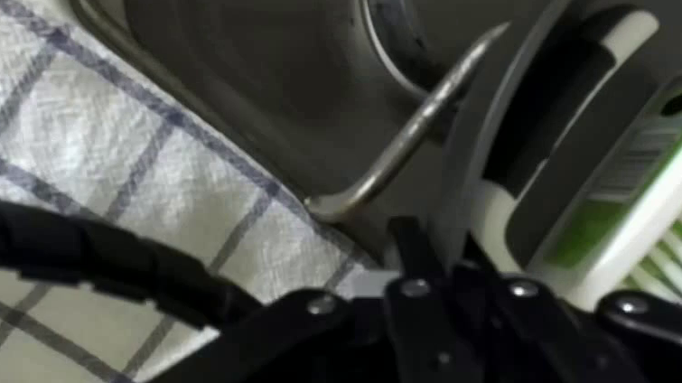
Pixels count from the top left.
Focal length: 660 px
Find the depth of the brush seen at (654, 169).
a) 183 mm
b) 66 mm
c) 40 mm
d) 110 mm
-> a
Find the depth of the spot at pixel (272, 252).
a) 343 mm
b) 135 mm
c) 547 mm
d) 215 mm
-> d
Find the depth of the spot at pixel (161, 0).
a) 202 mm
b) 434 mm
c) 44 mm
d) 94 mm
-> a
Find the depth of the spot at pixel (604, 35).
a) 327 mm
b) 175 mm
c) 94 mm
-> b
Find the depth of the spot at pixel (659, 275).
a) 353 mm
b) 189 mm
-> b
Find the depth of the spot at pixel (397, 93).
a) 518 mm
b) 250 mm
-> b
